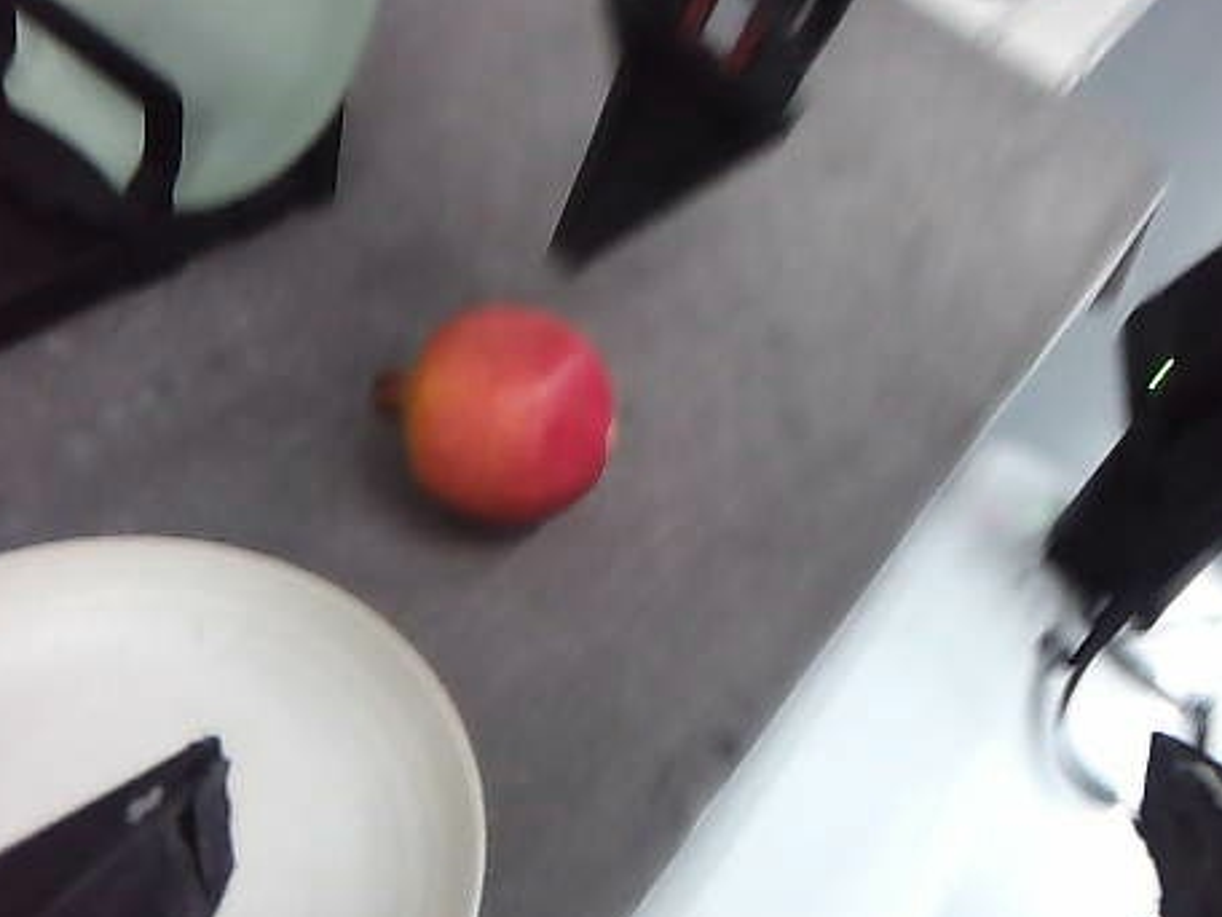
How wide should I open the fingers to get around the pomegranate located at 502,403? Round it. 8 cm
